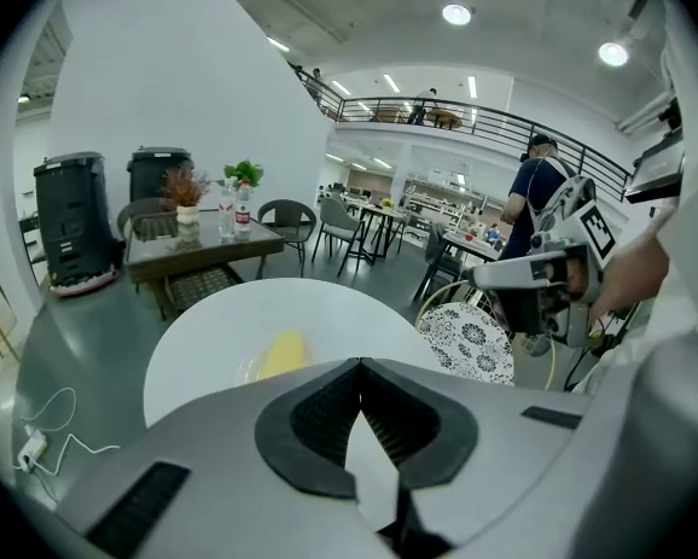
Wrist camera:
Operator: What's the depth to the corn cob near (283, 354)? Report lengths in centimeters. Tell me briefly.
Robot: The range from the camera to the corn cob near (283, 354) is 24.2 cm.
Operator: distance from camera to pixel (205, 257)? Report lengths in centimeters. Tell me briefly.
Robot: The z-distance from the camera to pixel (205, 257) is 54.2 cm.
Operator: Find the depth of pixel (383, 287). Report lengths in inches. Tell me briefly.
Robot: Seen from the camera, pixel (383, 287) lies at a depth of 83.6 in.
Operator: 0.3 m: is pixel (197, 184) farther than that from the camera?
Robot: yes
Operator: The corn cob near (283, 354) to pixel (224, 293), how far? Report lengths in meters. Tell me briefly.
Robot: Pixel (224, 293) lies at a distance from the corn cob near (283, 354) of about 0.233 m.
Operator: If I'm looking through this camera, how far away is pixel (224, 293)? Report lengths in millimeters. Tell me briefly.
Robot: The range from the camera to pixel (224, 293) is 364 mm.
